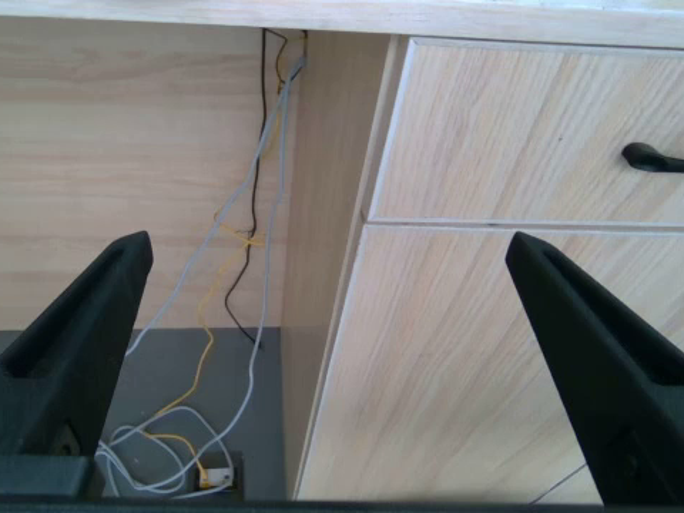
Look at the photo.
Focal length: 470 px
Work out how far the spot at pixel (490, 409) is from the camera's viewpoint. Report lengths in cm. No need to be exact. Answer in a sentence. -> The spot at pixel (490, 409) appears at a camera distance of 54 cm.
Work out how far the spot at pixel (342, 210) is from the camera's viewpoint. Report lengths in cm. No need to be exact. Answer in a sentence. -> The spot at pixel (342, 210) appears at a camera distance of 36 cm.
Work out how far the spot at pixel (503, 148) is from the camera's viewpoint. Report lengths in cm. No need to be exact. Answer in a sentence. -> The spot at pixel (503, 148) appears at a camera distance of 28 cm.
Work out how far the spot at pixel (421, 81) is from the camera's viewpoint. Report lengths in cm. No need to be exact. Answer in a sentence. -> The spot at pixel (421, 81) appears at a camera distance of 25 cm.
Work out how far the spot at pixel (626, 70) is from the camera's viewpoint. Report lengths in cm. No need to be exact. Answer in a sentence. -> The spot at pixel (626, 70) appears at a camera distance of 26 cm.
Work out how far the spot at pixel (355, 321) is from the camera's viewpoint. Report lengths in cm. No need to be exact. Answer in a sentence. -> The spot at pixel (355, 321) appears at a camera distance of 39 cm.
